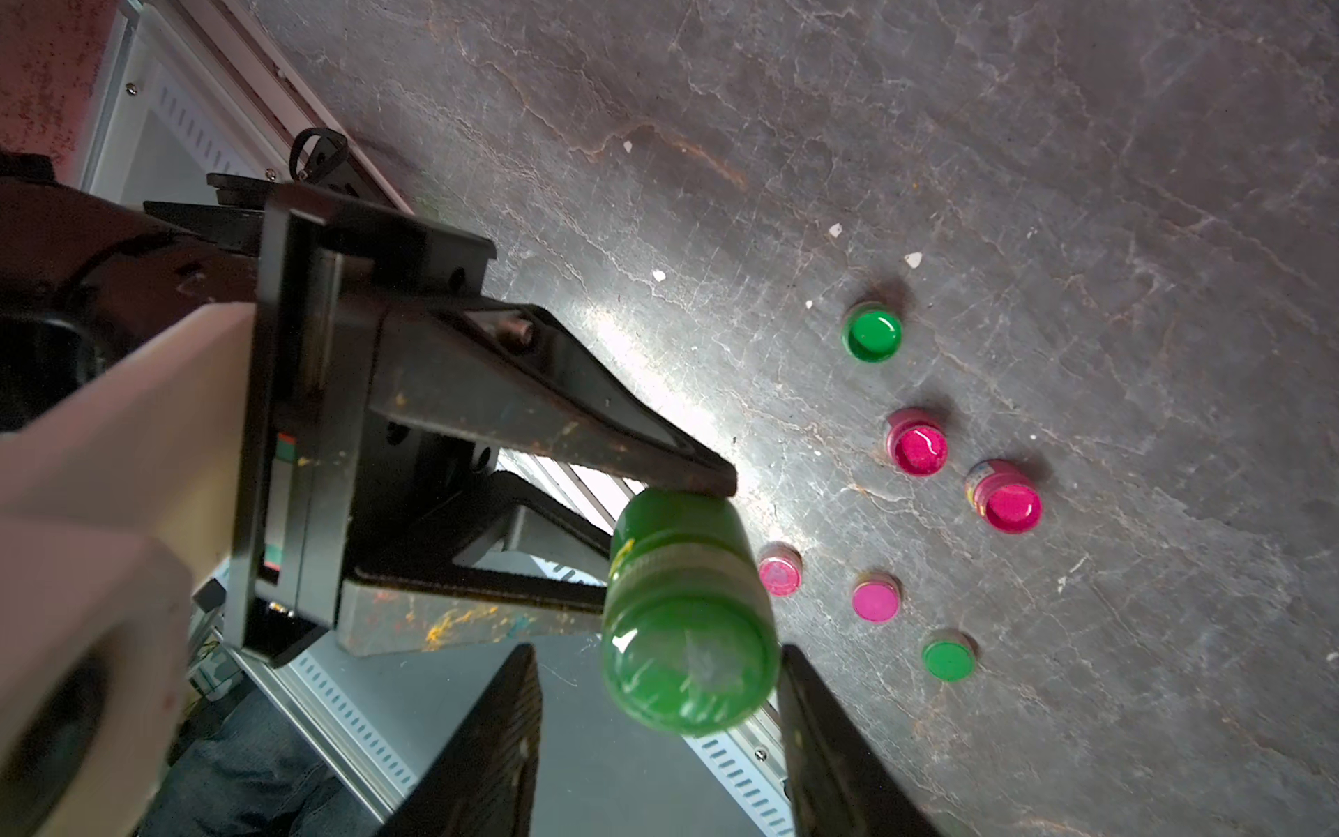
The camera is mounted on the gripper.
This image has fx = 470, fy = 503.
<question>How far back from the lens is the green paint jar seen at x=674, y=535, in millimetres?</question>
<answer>95</answer>
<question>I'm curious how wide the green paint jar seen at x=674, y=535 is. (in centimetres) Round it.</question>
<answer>3</answer>
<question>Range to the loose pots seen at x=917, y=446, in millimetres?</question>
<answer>284</answer>
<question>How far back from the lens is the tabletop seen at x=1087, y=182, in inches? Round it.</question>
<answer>10</answer>
